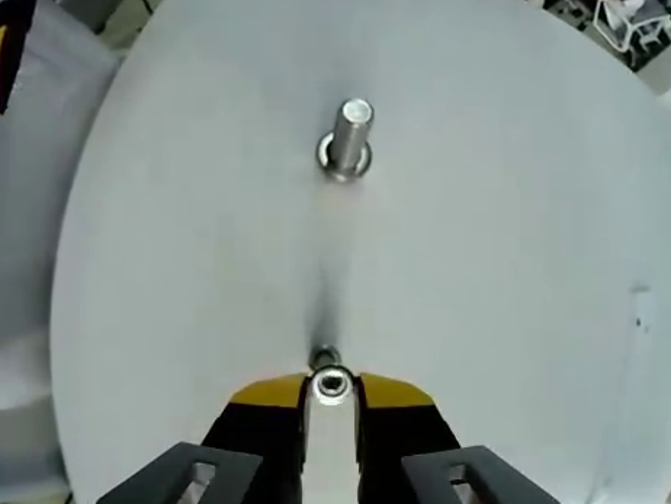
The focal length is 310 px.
**Question:** Distance from camera: which is greater, the large upright bolt at (350, 135) or the small washer at (328, 388)? Return JSON.
**Answer:** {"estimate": "large upright bolt"}

**Question:** From the camera, how far is point (253, 358), in millimeters? No need to be exact. Return JSON.
**Answer:** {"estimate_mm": 183}

**Question:** Point (144, 18) vs point (208, 95): is the first one farther from the camera? Return JSON.
**Answer:** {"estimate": true}

**Question:** hey which is further back, point (334, 497) or point (381, 63)
Return JSON.
**Answer:** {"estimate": "point (381, 63)"}

**Question:** If I'm looking through this camera, how far away is point (352, 313), in millimeters? No need to be exact. Return JSON.
**Answer:** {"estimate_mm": 194}

**Question:** how far the small washer at (328, 388) from the large upright bolt at (350, 135)
(Unit: millimeters) No need to be exact. Return JSON.
**Answer:** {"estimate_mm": 123}

**Question:** What's the straight distance from point (334, 497) over to point (352, 313), in millimeters? No need to be exact. Return JSON.
**Answer:** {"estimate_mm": 141}

**Question:** how far is it point (144, 18) to point (115, 77)
(Unit: millimeters) No need to be exact. Return JSON.
**Answer:** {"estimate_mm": 1489}

